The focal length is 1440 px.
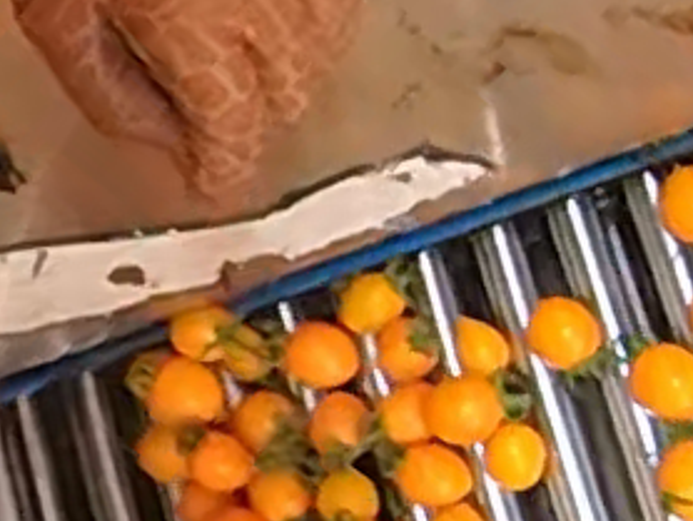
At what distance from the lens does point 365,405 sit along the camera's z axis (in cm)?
57.0

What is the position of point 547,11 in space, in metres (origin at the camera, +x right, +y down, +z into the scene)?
(0.062, -0.076, 0.443)

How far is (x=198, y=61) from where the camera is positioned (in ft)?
1.158

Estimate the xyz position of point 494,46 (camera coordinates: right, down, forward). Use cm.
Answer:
(4.7, -6.8, 45.7)

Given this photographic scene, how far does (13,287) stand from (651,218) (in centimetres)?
24.2

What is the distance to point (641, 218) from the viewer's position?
0.555m

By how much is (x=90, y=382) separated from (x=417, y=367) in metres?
0.151

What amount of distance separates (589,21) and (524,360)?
154mm

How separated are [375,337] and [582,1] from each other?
183 mm

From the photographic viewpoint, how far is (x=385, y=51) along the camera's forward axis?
17.76 inches

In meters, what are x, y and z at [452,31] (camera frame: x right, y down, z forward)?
(0.033, -0.071, 0.447)

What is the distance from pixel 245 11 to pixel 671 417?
253 millimetres

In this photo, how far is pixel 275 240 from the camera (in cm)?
52.6

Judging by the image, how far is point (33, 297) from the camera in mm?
540

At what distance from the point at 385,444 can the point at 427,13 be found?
0.186m

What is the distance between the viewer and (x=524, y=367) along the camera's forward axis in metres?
0.557

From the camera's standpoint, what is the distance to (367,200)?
0.517 metres

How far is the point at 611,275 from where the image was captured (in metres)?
0.559
